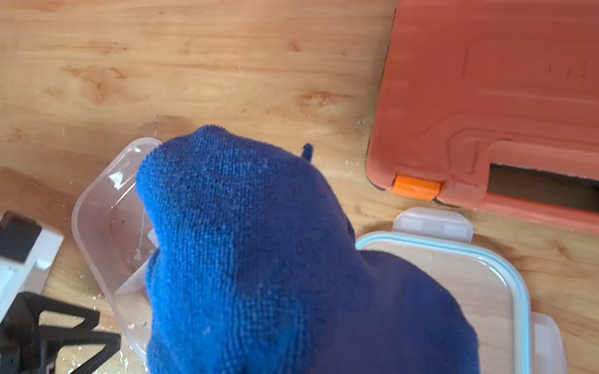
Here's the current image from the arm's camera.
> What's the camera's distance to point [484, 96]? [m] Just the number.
0.314
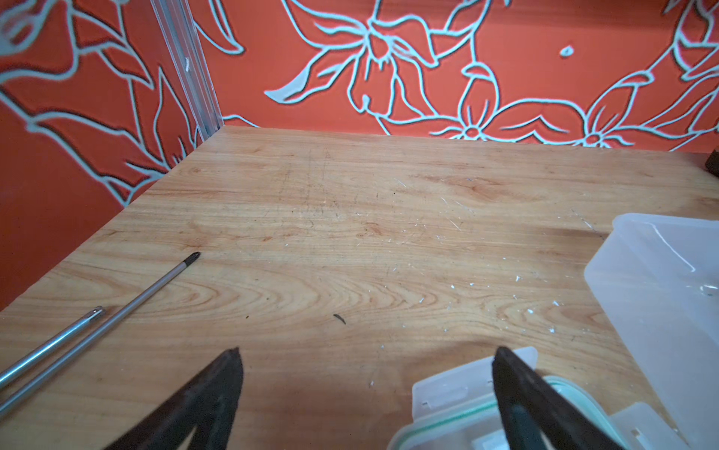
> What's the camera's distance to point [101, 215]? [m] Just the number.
0.303
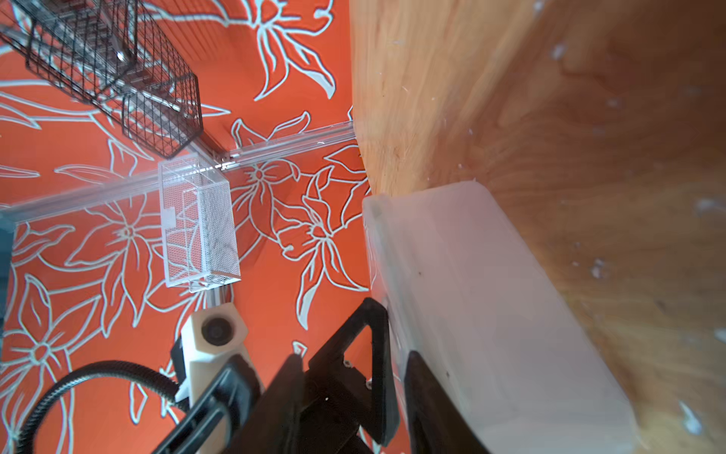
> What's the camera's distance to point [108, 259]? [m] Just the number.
0.646
